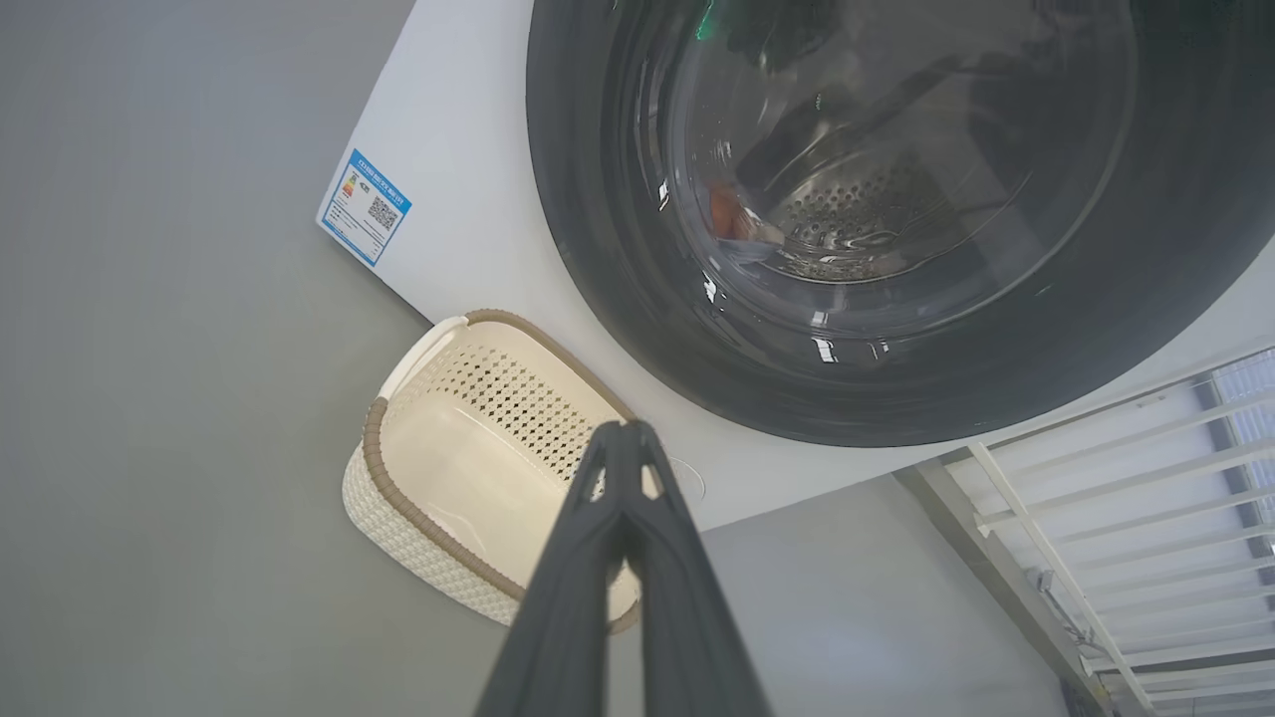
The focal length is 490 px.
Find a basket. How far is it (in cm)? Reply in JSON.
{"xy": [489, 411], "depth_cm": 51.8}
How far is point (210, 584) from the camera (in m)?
0.30
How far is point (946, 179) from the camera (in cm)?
34.4
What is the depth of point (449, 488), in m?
0.46
